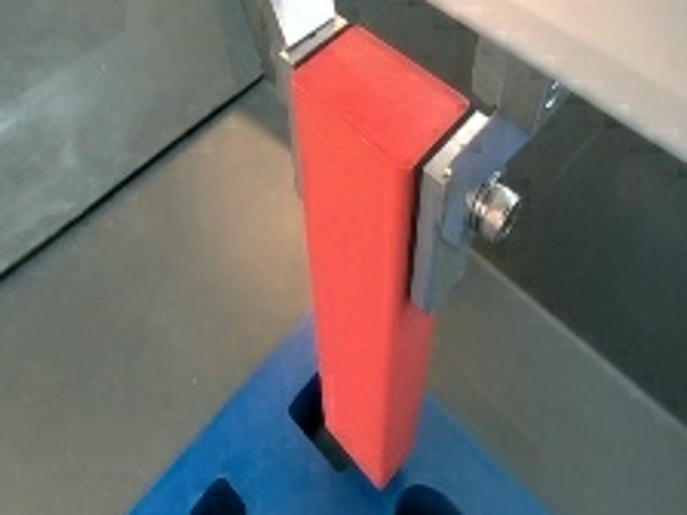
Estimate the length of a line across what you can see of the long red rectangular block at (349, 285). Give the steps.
Real size: about 13.0 cm
Edges: (328, 428), (386, 46)
Size in the image = sqrt((386 - 328)^2 + (428 - 46)^2) = 386 px
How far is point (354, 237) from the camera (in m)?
0.130
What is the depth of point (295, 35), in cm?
12.1
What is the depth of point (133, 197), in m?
0.408
